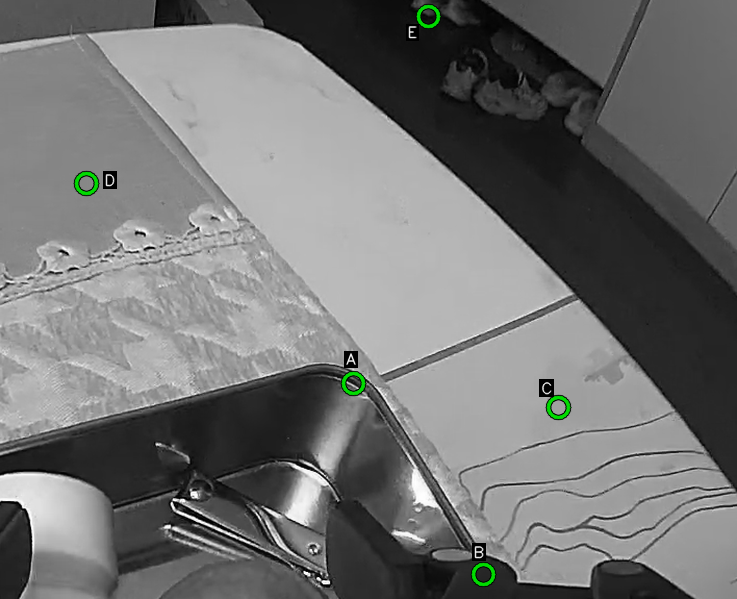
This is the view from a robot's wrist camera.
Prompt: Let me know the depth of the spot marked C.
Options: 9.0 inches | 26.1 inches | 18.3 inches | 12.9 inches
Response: 12.9 inches

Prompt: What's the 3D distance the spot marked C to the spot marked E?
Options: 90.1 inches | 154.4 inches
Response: 90.1 inches

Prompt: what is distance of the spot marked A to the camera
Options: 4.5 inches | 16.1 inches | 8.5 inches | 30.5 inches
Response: 8.5 inches

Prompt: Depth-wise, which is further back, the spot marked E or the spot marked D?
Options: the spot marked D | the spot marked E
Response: the spot marked E

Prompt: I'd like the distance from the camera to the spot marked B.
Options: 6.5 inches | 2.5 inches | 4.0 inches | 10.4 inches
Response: 4.0 inches

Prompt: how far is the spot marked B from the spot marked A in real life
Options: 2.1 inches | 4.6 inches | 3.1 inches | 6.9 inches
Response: 4.6 inches

